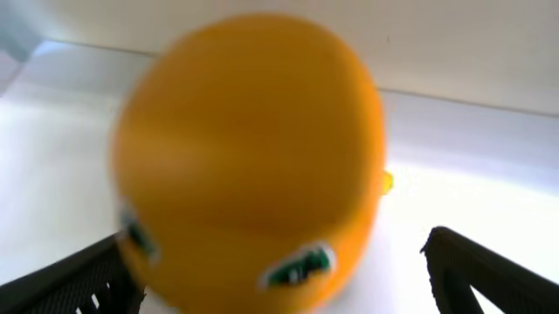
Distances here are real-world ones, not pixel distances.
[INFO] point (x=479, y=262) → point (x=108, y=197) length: 0.184 m
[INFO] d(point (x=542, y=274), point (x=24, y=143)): 0.326 m
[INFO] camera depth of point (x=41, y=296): 0.065 m
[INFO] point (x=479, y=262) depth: 0.069 m
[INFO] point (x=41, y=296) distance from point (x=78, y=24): 0.220 m
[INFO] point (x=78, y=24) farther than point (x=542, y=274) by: 0.058 m
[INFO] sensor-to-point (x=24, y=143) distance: 0.190 m
